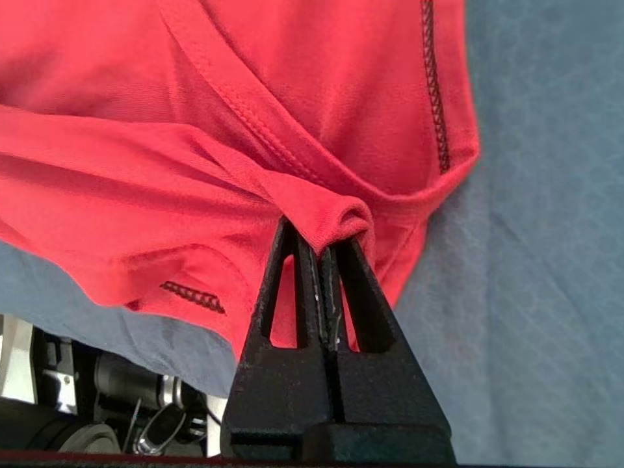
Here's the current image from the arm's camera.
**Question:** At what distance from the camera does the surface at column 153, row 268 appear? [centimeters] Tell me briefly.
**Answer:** Somewhere near 16.8 cm.

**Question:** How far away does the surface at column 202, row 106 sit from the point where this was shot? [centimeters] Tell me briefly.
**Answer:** Roughly 15.8 cm.

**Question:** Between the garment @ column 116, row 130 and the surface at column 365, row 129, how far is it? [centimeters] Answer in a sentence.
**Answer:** I'd say 9.6 cm.

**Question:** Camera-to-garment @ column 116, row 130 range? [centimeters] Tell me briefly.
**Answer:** 15.8 cm from the camera.

